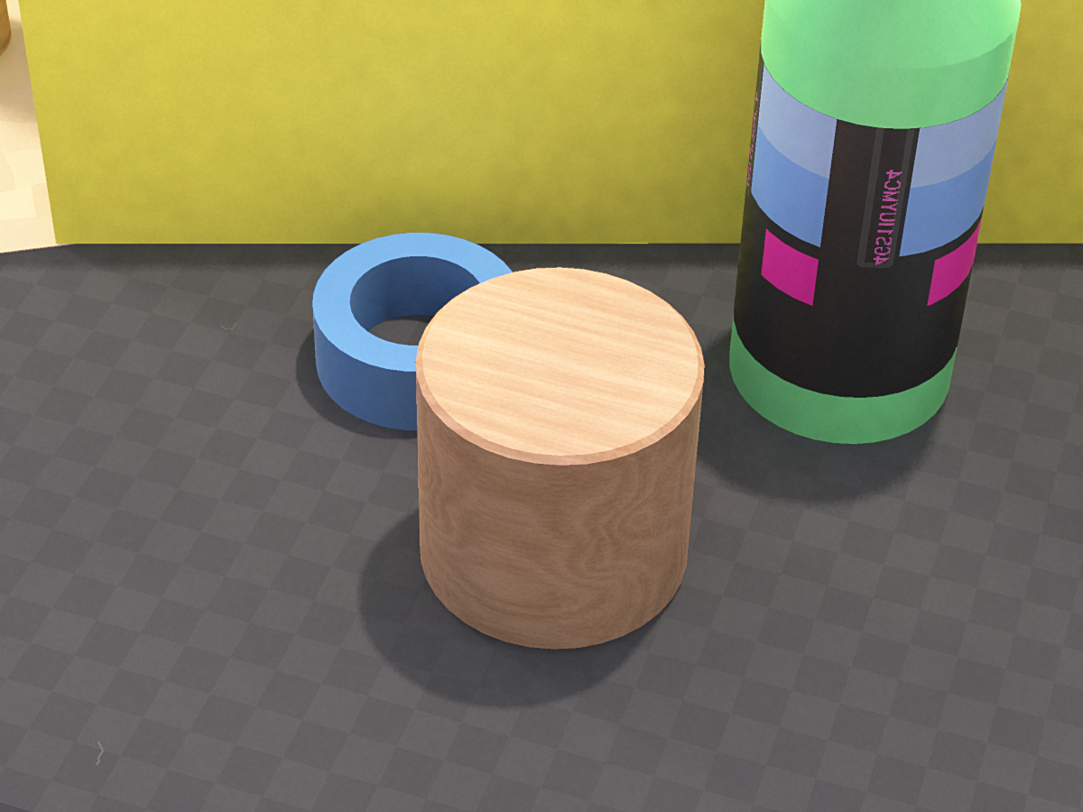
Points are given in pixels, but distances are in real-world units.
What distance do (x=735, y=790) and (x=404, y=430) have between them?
0.126 m

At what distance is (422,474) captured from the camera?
20.18 inches

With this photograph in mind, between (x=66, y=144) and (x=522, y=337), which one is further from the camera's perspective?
(x=66, y=144)

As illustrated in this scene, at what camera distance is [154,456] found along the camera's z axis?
0.561 meters

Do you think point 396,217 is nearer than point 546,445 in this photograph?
No

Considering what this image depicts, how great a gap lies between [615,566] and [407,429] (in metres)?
0.084

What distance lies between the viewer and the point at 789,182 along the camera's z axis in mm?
525

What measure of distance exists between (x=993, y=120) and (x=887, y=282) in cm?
4.3

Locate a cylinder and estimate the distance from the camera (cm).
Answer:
[557,456], 48.1 cm

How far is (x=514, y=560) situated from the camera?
19.77 inches

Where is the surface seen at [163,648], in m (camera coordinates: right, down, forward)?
(-0.081, 0.052, 0.519)

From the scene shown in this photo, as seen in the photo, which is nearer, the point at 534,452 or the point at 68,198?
the point at 534,452

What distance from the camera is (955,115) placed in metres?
0.506

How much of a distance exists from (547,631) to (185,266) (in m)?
0.154

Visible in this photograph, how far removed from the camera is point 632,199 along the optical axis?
60.9cm

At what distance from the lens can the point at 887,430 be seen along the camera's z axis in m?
0.568

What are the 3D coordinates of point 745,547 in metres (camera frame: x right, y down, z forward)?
(0.046, 0.032, 0.544)

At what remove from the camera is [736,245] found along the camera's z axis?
0.619m
